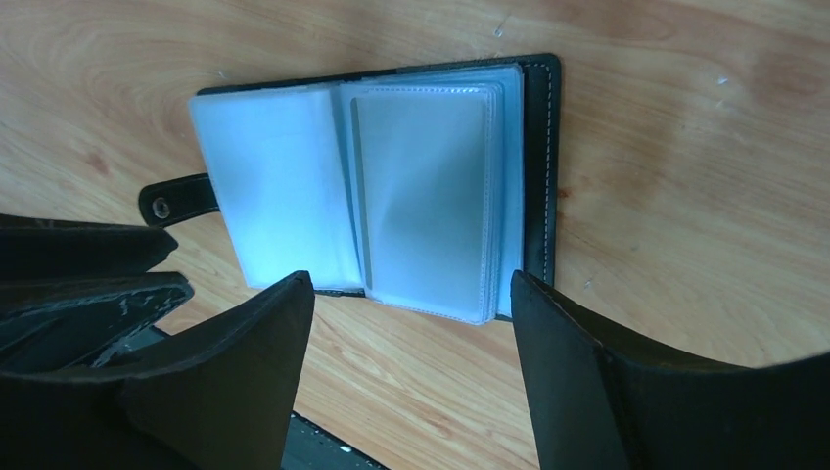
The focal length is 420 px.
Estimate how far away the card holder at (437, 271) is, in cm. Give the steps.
True size ≈ 10.0 cm
Opposite edges: (344, 294), (352, 75)
Size in the image = √((352 − 344)² + (294 − 75)²) = 219 px
Depth = focal length × true size ÷ size in the image = 420 × 10.0 ÷ 219 = 19.2 cm
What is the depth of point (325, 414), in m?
0.27
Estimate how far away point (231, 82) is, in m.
0.19
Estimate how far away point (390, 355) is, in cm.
22.2
